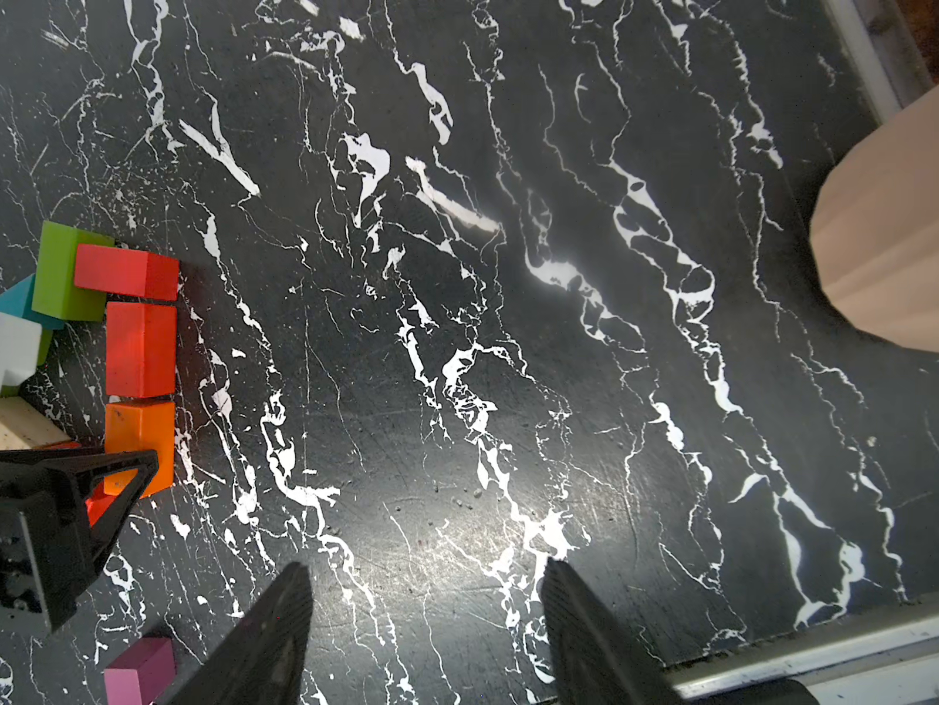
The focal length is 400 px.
In the gripper's forward direction, the gap from the tips to the purple cube seen at (142,671) measures 9 centimeters.
Seen from the wrist camera, the purple cube seen at (142,671) is offset from the fingertips by 20 centimeters to the left.
The up/down offset of the purple cube seen at (142,671) from the tool axis, in the tool frame, is 22 centimeters down.
